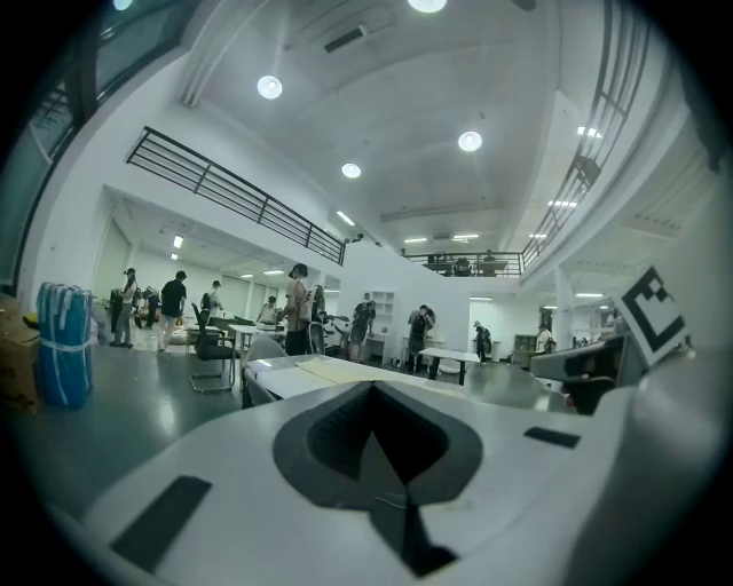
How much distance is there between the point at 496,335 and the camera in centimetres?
529.5

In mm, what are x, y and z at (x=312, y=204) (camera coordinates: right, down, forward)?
(-1864, -2929, 5159)

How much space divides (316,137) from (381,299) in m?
5.113

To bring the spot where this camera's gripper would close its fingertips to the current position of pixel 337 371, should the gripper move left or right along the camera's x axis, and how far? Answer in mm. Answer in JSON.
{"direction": "left", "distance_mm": 201}

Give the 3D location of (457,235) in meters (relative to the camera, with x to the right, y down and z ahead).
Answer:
(4.459, -2.942, 7.935)

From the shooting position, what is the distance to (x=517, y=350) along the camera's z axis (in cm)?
484.1

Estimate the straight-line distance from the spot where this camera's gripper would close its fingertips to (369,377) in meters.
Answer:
0.972

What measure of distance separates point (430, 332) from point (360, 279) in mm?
2611

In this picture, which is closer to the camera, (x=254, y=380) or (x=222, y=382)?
(x=254, y=380)

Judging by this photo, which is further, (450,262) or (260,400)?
(450,262)

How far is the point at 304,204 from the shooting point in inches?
191.43

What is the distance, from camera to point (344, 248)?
242.85 inches

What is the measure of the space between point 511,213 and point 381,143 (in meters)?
5.566

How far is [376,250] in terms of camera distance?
5.370 m

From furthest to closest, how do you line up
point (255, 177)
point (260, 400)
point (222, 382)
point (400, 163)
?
1. point (400, 163)
2. point (255, 177)
3. point (222, 382)
4. point (260, 400)

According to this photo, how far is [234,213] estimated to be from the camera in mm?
2954

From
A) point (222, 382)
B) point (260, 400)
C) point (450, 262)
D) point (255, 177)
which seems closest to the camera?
point (260, 400)

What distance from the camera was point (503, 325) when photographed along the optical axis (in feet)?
17.191

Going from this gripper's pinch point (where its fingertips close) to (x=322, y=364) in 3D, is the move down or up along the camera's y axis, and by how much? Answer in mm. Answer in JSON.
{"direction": "down", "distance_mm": 419}

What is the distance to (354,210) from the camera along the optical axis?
259.47 inches

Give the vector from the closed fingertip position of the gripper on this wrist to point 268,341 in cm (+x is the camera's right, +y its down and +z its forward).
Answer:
(-90.0, 37.7, 127.6)

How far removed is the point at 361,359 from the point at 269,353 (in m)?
3.290

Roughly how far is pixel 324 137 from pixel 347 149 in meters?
0.764

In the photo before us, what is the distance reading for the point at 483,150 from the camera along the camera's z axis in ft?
11.361

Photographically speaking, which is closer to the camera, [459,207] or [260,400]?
[260,400]

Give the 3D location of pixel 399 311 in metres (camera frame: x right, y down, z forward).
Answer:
(0.820, 0.505, 4.645)

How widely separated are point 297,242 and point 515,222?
7.730 m
